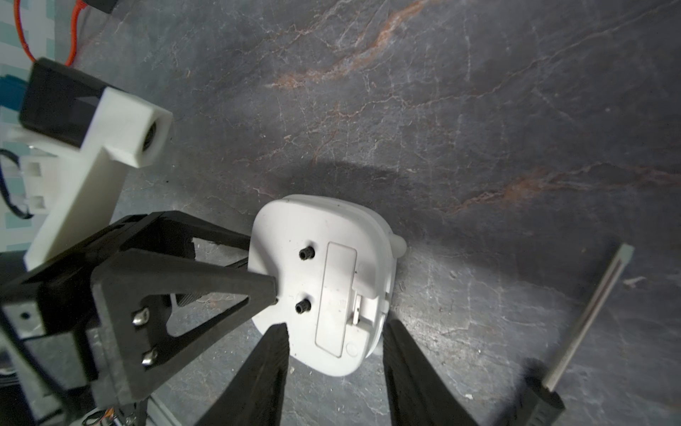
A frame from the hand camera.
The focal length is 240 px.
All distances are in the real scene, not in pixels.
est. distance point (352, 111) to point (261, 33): 105 mm.
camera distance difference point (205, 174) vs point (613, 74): 132 mm.
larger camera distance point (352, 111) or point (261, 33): Point (261, 33).
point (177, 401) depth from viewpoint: 284 mm.
